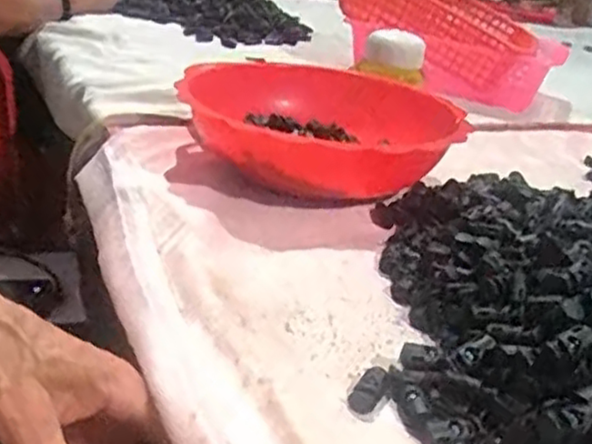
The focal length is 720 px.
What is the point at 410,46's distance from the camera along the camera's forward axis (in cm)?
74.2

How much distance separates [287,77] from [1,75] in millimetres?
512

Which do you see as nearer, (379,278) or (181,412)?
(181,412)

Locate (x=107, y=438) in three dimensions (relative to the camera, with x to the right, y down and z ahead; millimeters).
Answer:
(-97, 111, 371)

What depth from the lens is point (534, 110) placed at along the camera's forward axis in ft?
3.312

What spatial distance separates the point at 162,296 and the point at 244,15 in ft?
2.897

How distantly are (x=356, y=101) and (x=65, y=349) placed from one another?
409mm

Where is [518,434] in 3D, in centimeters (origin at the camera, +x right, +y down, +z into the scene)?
(9.6, 9.1, 30.7)

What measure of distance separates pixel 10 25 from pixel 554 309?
90.2 centimetres

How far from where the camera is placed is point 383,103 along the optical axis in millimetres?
664

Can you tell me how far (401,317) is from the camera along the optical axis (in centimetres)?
42.2

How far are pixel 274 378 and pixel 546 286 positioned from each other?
0.153 meters

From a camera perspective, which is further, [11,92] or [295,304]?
[11,92]

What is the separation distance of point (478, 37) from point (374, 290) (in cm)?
63.1

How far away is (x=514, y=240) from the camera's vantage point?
1.488 ft

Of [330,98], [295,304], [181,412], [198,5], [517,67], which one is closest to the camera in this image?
[181,412]

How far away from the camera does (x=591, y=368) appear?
1.045 feet

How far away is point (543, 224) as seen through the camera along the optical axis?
0.457m

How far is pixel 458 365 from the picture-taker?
35.0 centimetres

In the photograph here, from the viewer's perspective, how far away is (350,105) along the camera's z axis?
2.155ft

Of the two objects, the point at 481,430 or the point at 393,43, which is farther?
the point at 393,43

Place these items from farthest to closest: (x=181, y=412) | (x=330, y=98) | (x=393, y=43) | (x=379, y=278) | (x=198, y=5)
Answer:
1. (x=198, y=5)
2. (x=393, y=43)
3. (x=330, y=98)
4. (x=379, y=278)
5. (x=181, y=412)

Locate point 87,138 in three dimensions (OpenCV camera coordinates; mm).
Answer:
(-217, -87, 751)
